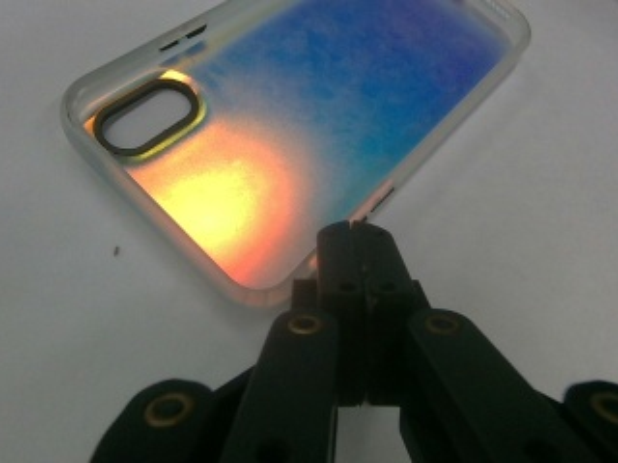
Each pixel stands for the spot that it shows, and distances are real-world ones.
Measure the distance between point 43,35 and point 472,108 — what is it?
0.135 meters

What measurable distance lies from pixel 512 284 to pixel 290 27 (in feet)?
0.355

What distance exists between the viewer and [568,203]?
0.142m

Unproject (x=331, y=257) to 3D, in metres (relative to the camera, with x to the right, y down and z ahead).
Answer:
(0.004, 0.005, 0.084)

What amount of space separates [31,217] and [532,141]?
15.6 centimetres

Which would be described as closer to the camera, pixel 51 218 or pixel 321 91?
pixel 51 218

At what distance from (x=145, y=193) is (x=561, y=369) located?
0.126 meters

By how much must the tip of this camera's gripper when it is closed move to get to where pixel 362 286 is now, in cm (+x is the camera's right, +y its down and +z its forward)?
(0.0, 0.2, -3.7)

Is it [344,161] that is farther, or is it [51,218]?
[344,161]

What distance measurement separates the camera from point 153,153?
11.3cm

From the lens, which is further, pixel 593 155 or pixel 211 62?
pixel 593 155

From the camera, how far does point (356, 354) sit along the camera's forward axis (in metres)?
0.072

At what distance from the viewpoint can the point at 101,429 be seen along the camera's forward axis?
9.0 cm

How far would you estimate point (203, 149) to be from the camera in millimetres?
117

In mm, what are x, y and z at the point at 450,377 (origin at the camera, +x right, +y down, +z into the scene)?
(19, 19, 55)

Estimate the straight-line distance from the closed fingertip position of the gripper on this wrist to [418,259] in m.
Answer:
0.023

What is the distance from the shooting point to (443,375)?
0.055m

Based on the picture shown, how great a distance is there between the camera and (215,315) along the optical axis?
103 mm

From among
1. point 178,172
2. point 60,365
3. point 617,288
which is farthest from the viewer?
point 617,288

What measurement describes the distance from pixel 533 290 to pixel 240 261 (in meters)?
0.089

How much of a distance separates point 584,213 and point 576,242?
0.041ft

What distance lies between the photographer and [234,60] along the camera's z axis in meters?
0.129

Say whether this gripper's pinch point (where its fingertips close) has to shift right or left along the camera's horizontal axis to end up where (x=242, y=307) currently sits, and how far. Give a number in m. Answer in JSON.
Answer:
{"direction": "left", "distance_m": 0.026}

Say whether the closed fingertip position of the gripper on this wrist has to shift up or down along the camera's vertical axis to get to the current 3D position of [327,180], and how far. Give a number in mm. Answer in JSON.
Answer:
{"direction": "up", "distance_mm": 23}

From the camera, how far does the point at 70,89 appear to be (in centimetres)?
11.4

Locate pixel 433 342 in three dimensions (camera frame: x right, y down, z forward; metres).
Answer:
(0.019, 0.017, 0.062)

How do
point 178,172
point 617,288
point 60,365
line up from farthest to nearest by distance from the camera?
1. point 617,288
2. point 178,172
3. point 60,365
